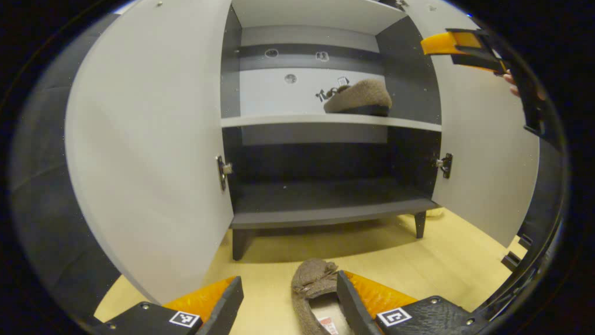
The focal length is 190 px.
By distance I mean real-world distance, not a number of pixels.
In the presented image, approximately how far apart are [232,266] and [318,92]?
602mm

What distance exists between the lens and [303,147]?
56.4cm

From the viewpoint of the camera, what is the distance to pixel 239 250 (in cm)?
39.0

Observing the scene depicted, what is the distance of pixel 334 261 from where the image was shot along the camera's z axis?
378mm

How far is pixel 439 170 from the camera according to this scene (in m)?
0.354

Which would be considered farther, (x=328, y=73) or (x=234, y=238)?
(x=328, y=73)

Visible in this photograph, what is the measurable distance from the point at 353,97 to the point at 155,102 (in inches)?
12.22

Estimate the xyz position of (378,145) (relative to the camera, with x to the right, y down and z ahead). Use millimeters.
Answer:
(269, -88, 580)

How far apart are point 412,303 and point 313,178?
0.523 metres

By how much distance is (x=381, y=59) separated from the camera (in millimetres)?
517

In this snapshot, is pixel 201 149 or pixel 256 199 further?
pixel 256 199

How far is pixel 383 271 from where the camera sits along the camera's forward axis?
0.328 metres

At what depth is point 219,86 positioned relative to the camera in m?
0.315

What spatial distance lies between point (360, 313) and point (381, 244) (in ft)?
1.402

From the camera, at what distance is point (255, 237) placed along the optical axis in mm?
463

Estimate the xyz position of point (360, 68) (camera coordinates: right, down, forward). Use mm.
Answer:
(217, -389, 530)

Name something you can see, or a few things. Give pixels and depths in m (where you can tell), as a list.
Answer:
- shoe cabinet (318, 204): 0.428 m
- shelf (346, 119): 0.294 m
- wooden floor (435, 262)

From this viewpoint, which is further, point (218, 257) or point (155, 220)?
point (218, 257)
